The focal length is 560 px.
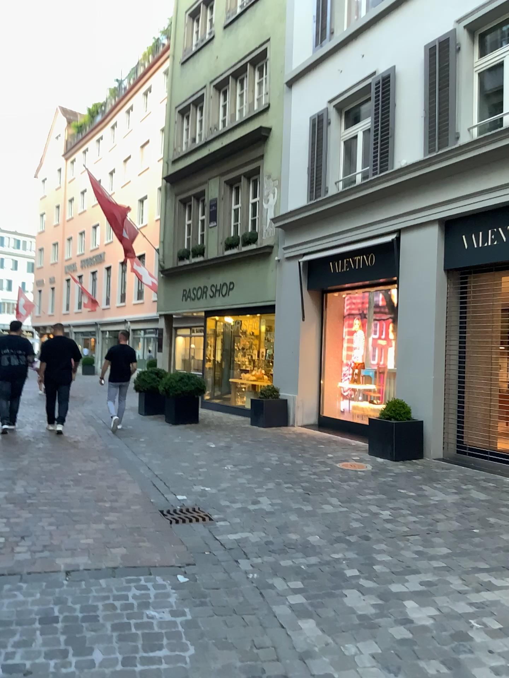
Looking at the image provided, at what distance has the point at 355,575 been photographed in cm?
342

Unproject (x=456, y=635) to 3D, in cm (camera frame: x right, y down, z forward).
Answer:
(98, 147, 272)

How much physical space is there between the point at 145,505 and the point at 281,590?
1869 mm

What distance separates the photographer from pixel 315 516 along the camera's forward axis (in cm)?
455

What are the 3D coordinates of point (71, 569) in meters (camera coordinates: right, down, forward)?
(-1.06, 1.39, 3.28)

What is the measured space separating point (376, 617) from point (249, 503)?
6.89 ft

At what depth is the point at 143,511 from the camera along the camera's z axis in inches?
179

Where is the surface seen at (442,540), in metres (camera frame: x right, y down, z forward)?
(1.37, 1.51, 4.08)

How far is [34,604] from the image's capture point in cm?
281

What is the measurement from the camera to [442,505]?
4898 millimetres

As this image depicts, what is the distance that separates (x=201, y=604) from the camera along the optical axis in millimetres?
2947

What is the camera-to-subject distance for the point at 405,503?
494 cm

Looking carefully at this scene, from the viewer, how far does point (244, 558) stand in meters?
3.63

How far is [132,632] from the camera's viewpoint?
102 inches
